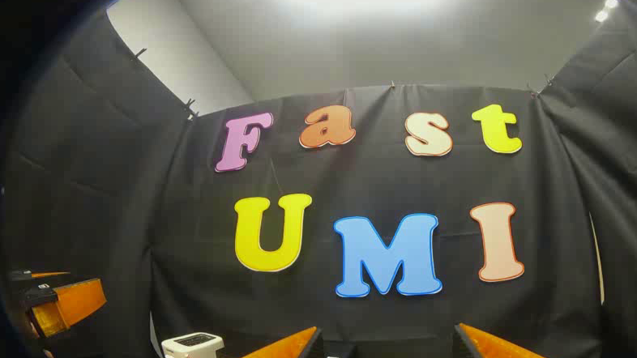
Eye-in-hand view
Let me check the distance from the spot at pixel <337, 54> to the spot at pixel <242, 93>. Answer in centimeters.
118.4 cm.

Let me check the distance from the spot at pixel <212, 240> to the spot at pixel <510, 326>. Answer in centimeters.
115.1 cm.

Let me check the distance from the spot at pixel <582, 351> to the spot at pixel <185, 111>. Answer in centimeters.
246.1 cm.

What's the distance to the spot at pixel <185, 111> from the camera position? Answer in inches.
61.2 in.

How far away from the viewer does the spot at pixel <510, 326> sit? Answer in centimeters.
51.9 cm.

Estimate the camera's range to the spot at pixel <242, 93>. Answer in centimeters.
287.5 cm.

